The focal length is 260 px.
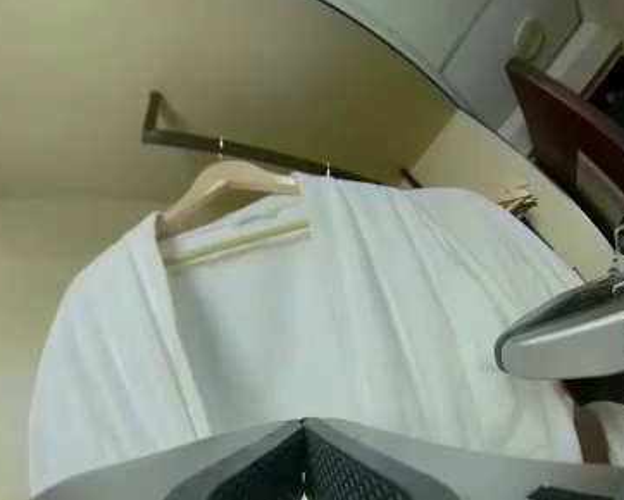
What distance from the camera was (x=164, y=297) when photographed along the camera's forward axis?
0.214 meters

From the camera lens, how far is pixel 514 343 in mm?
113

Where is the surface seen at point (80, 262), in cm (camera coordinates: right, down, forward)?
(-45.6, 1.0, 41.0)

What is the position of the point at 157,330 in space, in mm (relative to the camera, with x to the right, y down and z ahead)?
(-135, 67, 198)

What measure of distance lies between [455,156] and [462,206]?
510 mm

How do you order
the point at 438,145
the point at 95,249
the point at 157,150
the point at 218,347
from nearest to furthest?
the point at 218,347
the point at 95,249
the point at 157,150
the point at 438,145

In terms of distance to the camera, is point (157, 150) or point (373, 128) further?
point (373, 128)

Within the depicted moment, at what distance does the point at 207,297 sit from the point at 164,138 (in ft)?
0.882

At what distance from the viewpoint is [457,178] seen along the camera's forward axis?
2.559 ft

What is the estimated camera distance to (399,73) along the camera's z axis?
0.614 metres

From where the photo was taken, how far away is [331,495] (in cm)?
6.9

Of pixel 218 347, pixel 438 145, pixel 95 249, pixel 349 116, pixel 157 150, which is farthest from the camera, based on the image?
pixel 438 145

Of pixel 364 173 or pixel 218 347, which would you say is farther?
pixel 364 173

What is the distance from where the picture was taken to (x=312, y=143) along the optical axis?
2.287 ft

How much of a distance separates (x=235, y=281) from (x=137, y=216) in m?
0.461

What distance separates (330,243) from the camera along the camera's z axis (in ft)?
0.939

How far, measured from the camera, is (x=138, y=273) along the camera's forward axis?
0.229m

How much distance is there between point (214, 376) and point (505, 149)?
35.45 inches

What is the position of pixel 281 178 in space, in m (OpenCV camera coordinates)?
(-0.040, -0.098, 0.351)

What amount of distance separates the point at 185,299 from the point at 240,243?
88mm

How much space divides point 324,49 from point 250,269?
1.738ft

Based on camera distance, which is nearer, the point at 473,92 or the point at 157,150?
the point at 157,150

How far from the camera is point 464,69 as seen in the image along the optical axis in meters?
0.853
